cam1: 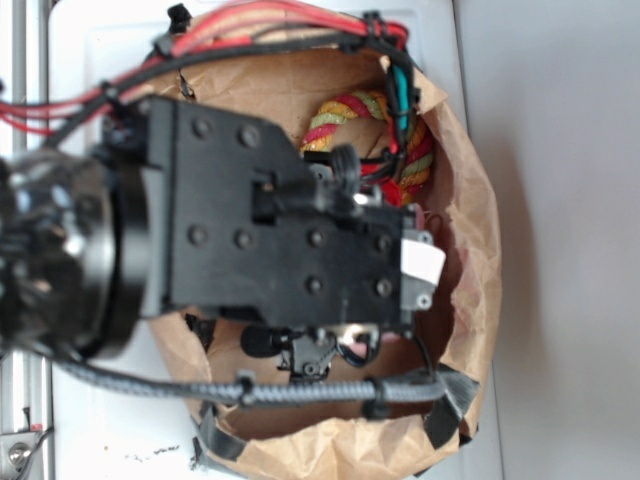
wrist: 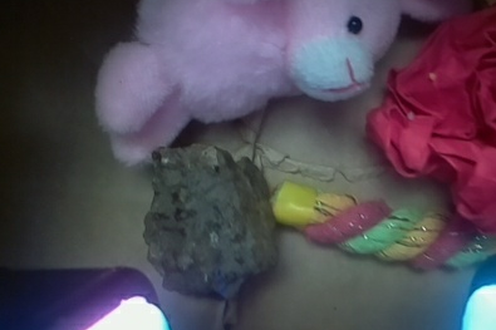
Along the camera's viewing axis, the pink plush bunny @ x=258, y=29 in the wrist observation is 0.089 m out.
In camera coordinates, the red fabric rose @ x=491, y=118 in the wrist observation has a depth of 0.097 m.
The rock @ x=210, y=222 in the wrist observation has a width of 0.033 m.
